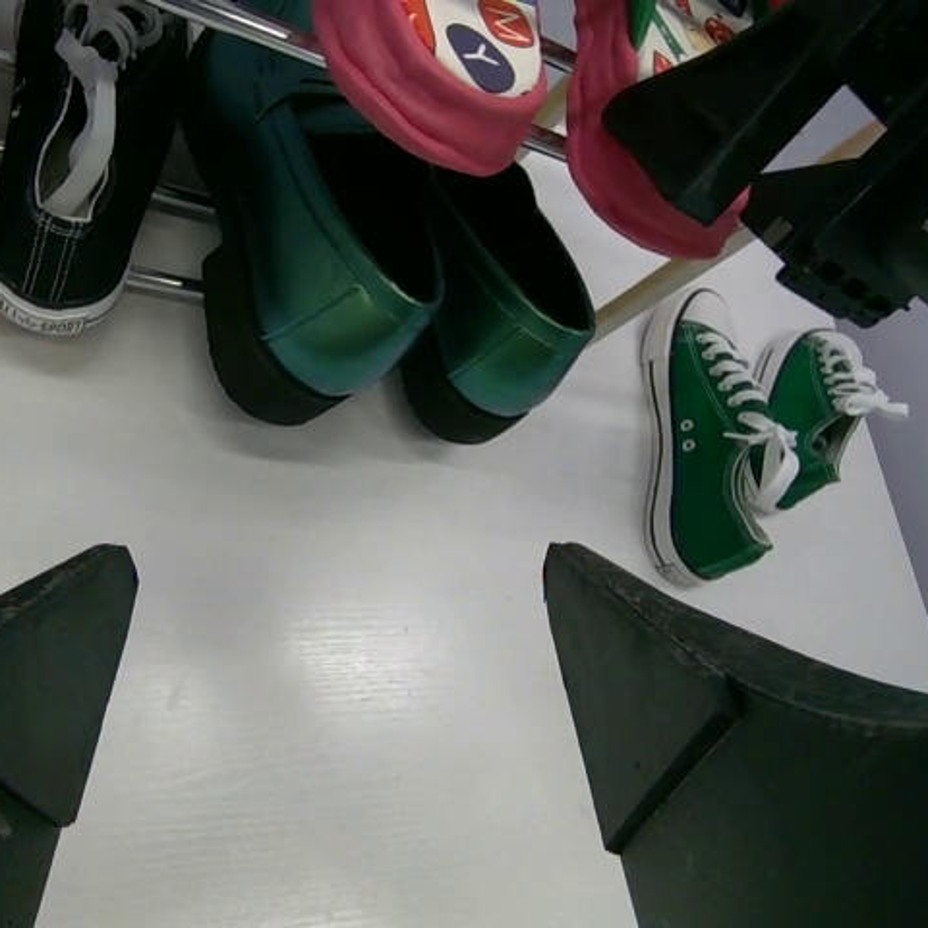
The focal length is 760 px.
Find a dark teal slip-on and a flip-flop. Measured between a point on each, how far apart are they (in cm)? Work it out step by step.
Dark teal slip-on: pixel (509, 333), depth ≈ 38.1 cm
Flip-flop: pixel (445, 72), depth ≈ 23.4 cm
Difference across the image ≈ 7.2 cm
Depth difference = 38.1 - 23.4 = 14.7 cm
Distance = √(difference across the image² + depth difference²) = √(7.2² + 14.7²) = 16.4 cm
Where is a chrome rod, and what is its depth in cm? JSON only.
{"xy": [149, 281], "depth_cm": 40.2}
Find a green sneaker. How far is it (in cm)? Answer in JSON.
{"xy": [712, 420], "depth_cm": 54.2}
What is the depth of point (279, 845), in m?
0.354
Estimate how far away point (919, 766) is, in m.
0.050
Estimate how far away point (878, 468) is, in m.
0.750
